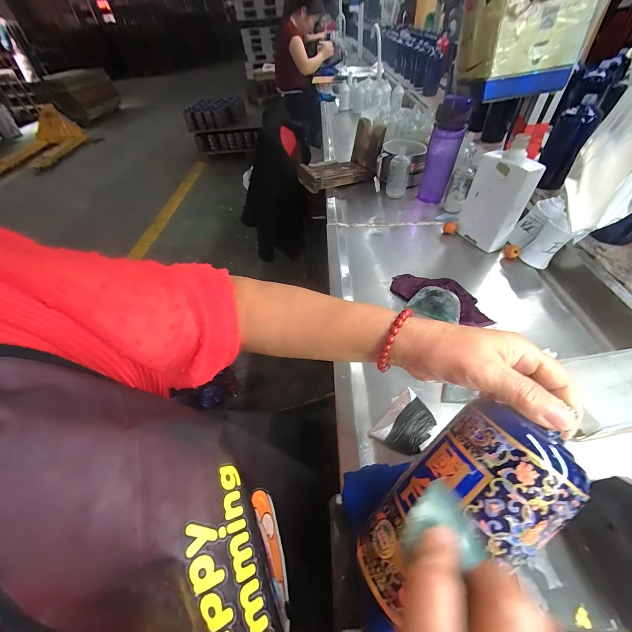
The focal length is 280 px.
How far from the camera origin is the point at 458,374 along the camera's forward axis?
20.6 centimetres

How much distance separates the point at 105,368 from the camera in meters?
0.200

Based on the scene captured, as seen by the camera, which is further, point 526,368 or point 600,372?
point 600,372

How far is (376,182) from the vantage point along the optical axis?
866mm

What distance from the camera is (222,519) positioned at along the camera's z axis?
0.200m

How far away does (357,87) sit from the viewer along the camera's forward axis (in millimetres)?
1382

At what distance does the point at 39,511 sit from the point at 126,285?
0.148m

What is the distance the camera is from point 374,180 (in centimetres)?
86.3

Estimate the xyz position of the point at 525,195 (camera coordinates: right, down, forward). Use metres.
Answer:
(0.397, -0.228, 0.527)

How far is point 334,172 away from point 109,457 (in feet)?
2.915

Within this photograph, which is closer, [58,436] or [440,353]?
[58,436]

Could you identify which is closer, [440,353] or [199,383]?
[440,353]

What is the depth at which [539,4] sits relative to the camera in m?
0.384

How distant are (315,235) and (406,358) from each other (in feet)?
4.091

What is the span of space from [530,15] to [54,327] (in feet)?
2.187

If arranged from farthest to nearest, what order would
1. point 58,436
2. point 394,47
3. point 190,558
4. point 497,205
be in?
point 394,47 > point 497,205 > point 190,558 > point 58,436

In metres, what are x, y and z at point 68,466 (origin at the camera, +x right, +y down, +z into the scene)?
(-0.125, 0.076, 0.141)

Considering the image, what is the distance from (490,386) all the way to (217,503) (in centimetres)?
21.3

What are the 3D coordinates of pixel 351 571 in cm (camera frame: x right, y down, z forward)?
(3.4, 24.1, 26.3)

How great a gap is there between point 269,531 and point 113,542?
180 mm

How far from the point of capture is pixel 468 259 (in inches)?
25.64

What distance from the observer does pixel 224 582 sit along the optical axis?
0.177 meters

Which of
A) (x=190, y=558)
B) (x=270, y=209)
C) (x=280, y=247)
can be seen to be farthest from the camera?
(x=280, y=247)
